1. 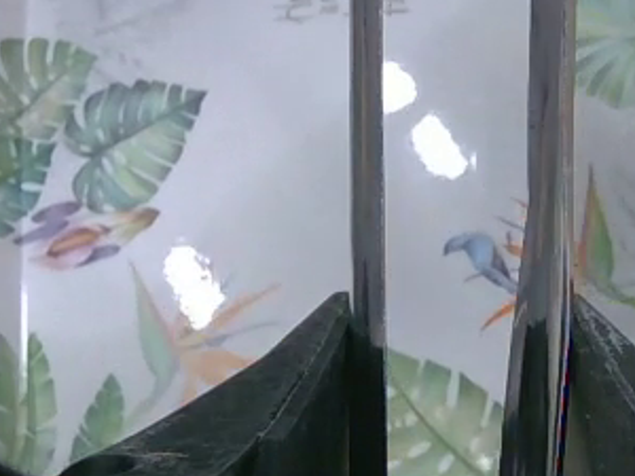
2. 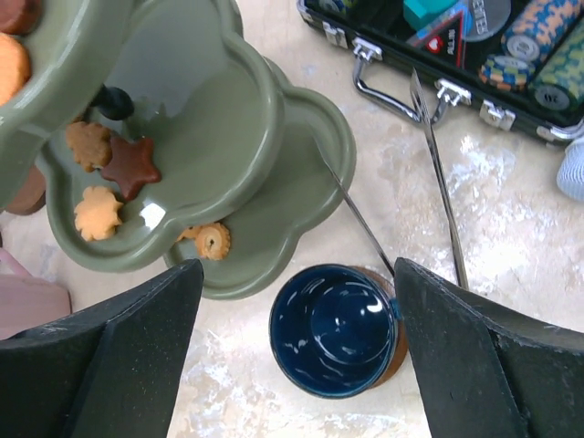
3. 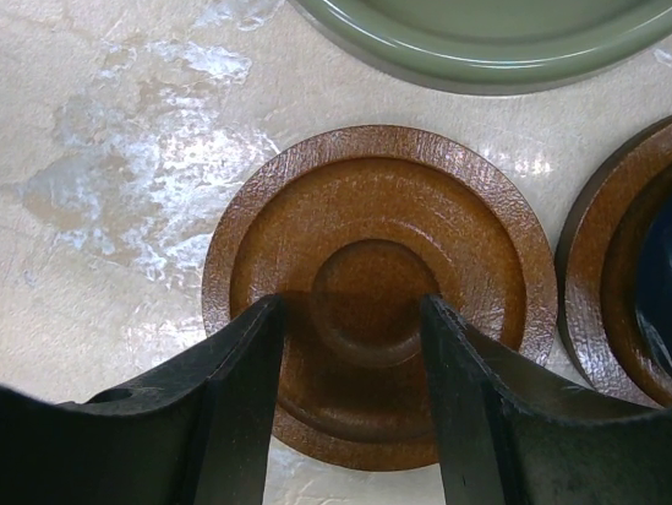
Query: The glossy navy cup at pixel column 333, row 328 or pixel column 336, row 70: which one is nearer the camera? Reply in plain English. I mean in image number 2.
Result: The glossy navy cup at pixel column 333, row 328, I think.
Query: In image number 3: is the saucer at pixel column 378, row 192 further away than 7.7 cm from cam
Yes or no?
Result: yes
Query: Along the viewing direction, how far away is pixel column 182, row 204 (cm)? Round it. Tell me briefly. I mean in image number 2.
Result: Depth: 25 cm.
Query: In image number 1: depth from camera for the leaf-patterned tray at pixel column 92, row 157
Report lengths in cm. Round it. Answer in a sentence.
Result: The camera is 38 cm from the leaf-patterned tray at pixel column 92, row 157.
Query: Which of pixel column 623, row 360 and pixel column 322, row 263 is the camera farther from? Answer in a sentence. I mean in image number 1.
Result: Pixel column 322, row 263 is further.
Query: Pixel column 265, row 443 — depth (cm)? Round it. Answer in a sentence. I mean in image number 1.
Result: It's 8 cm away.
